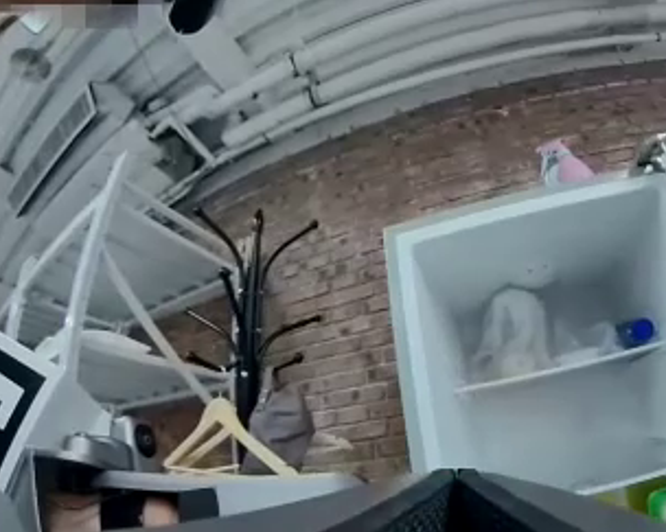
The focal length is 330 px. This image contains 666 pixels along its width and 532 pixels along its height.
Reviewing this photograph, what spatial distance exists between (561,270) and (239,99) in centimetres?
145.9

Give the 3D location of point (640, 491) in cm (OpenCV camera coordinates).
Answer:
(53.3, 42.7, 34.5)

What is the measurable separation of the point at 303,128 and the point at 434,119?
0.664 m

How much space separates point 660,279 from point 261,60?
6.506 feet

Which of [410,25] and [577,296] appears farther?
[410,25]

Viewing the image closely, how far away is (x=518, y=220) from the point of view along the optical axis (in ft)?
1.479

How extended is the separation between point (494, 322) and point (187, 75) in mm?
1989

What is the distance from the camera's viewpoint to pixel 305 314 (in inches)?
51.26

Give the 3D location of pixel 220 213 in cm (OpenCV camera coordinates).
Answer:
(-62.2, -28.7, 190.7)

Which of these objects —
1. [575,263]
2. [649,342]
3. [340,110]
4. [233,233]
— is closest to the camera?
[649,342]

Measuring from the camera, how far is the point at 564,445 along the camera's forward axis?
1.871 feet

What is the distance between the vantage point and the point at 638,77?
998 millimetres

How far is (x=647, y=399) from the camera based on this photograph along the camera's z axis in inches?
18.25

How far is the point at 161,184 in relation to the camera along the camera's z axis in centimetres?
200.7

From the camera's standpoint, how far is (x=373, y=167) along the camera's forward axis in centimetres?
146.3

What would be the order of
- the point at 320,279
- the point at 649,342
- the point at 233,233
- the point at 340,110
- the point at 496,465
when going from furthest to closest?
the point at 233,233, the point at 340,110, the point at 320,279, the point at 496,465, the point at 649,342

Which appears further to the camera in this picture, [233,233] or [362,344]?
[233,233]

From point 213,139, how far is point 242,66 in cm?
39.0

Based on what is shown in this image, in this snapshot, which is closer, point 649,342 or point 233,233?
point 649,342

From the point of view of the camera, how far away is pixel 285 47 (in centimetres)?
165.1

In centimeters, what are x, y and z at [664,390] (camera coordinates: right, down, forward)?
(61.3, 23.8, 38.8)

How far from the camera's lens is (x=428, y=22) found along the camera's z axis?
3.849 feet

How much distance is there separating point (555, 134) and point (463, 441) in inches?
48.26
